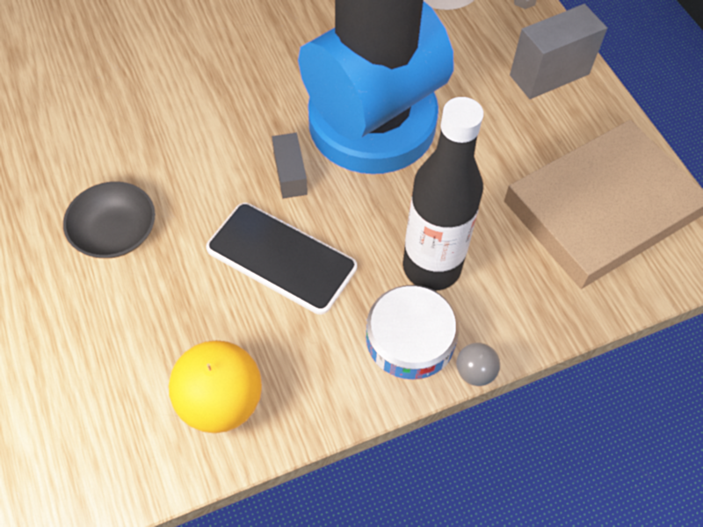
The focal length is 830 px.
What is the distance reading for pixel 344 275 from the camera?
2.663 feet

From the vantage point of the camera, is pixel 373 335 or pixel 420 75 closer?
pixel 373 335

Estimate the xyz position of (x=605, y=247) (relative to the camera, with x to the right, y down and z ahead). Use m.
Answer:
(0.247, -0.016, 0.807)

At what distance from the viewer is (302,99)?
0.93 metres

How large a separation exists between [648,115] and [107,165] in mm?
1669

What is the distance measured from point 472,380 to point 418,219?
15.3 centimetres

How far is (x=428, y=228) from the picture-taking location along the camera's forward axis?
0.72 m

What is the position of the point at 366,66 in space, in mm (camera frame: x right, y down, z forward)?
(14, -185, 776)

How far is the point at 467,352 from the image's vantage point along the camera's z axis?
29.23 inches

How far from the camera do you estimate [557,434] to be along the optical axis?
1724mm

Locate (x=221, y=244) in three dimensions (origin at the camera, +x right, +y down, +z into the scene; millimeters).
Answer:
(-130, -19, 827)

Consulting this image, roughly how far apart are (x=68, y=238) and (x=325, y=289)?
256 mm

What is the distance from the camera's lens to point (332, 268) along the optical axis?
0.81 m

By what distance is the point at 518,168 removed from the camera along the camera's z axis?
0.89m

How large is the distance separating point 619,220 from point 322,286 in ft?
0.99

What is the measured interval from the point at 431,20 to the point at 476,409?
1106mm

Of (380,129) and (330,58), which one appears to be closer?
(330,58)

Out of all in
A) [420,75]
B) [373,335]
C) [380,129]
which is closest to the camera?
[373,335]

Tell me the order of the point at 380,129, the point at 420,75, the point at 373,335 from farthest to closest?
1. the point at 380,129
2. the point at 420,75
3. the point at 373,335

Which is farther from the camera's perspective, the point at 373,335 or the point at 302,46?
the point at 302,46

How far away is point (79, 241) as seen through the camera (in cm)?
82.0

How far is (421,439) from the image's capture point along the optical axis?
171.4 cm

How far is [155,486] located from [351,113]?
389 millimetres
